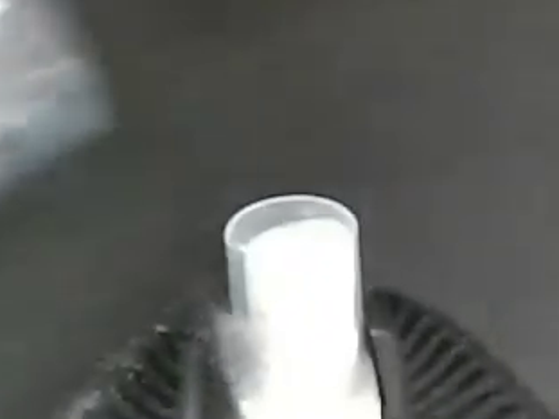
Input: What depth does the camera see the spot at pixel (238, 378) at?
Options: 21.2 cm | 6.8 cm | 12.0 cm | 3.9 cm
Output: 12.0 cm
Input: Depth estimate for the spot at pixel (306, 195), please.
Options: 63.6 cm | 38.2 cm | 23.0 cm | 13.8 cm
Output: 13.8 cm
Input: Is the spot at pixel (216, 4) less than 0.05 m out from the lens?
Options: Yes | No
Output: No
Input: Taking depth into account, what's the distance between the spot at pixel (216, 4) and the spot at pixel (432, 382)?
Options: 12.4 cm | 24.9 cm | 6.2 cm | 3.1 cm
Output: 6.2 cm
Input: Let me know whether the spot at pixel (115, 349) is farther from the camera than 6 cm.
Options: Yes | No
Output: Yes
